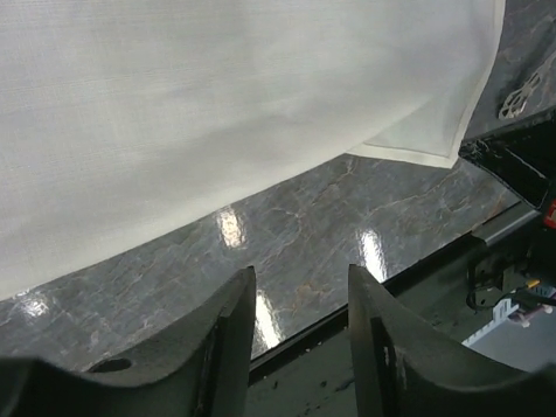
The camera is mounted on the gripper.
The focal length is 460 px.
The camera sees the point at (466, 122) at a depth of 382 millimetres.
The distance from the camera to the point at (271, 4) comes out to 274 millimetres.
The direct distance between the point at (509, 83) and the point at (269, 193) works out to 245 millimetres.
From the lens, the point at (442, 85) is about 356 millimetres away.
